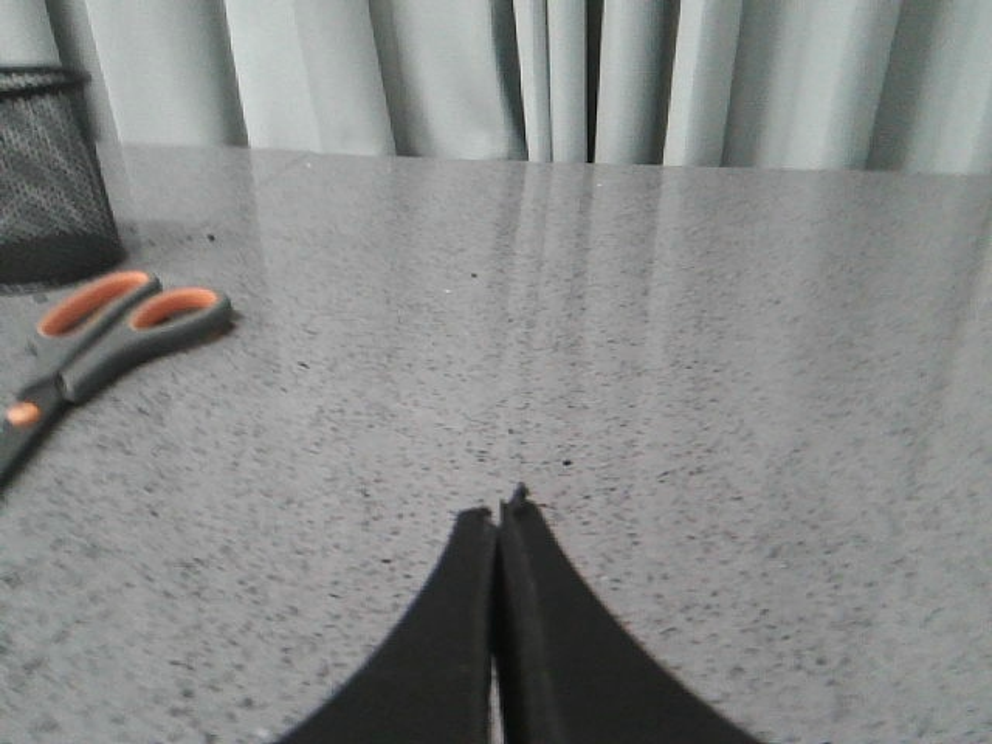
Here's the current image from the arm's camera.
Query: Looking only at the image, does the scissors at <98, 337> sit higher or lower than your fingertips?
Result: higher
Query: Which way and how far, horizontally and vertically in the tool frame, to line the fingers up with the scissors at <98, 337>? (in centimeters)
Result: left by 16.9 cm, then down by 3.6 cm
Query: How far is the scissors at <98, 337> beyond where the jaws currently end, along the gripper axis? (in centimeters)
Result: 21.2 cm
